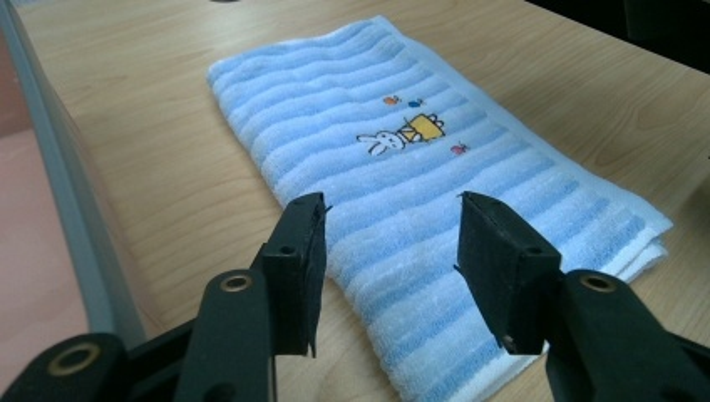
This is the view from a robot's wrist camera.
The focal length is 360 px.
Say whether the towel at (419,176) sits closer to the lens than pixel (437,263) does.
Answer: no
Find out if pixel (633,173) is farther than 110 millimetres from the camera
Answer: yes
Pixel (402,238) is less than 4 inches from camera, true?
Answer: no
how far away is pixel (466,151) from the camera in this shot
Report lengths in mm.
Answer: approximately 217 millimetres
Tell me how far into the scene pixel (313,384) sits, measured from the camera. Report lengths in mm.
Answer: approximately 145 millimetres
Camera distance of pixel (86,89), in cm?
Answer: approximately 26.8 centimetres
